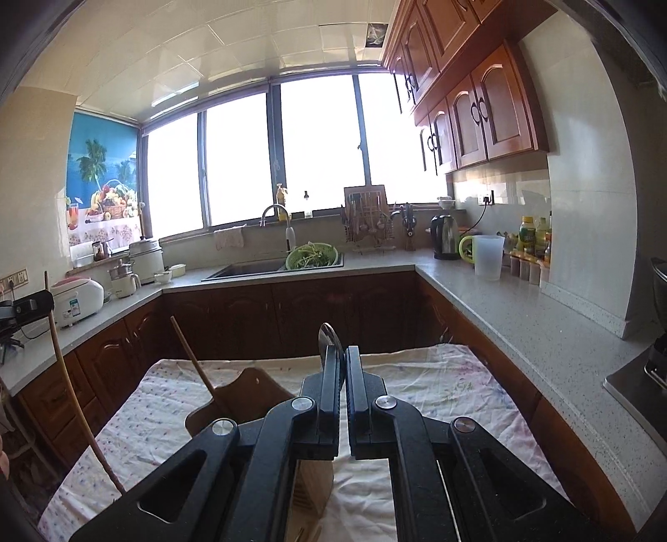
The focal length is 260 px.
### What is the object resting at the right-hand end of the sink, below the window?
It is a green basket containing leafy green vegetables.

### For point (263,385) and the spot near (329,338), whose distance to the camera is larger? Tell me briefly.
Farther: point (263,385)

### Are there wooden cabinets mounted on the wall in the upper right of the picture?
Yes, there are wooden cabinets mounted on the wall in the upper right.

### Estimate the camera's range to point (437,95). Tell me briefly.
The camera is 99.9 centimetres from point (437,95).

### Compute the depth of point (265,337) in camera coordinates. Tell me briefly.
It's about 133.3 centimetres away.

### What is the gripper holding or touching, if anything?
The gripper's jaws appear to be holding a shiny, rounded metal object at their tips.

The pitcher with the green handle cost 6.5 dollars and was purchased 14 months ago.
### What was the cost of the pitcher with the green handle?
The pitcher with the green handle cost 6.5 dollars.

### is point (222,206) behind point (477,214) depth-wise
yes

